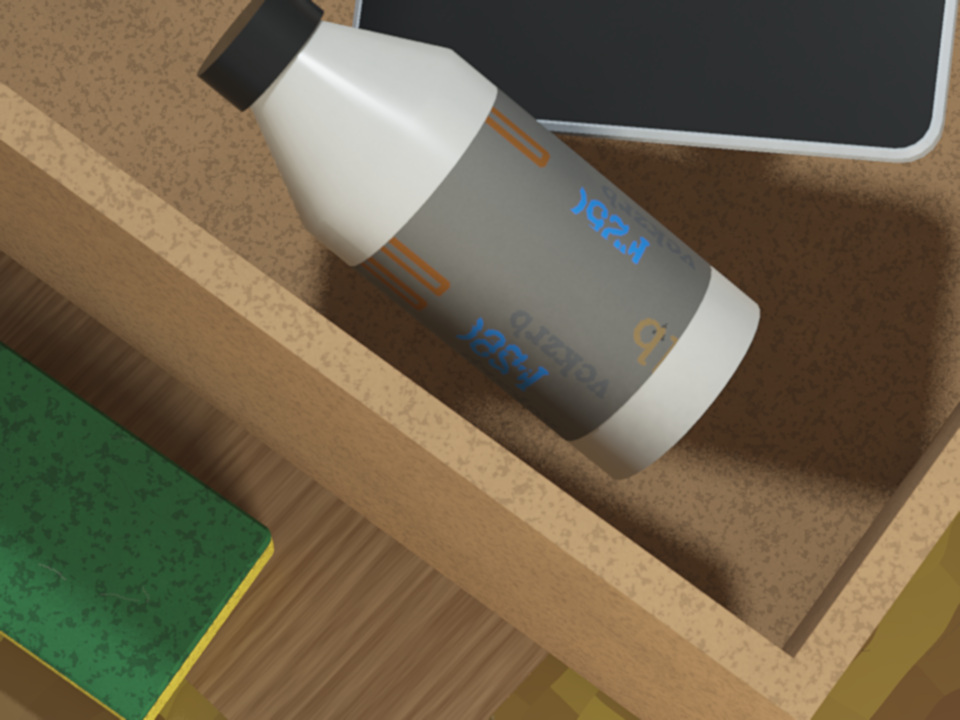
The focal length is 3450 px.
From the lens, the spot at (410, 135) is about 76.8 cm away.
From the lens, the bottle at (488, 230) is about 77.3 cm away.
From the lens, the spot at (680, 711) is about 85.7 cm away.
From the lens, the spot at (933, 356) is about 93.8 cm away.
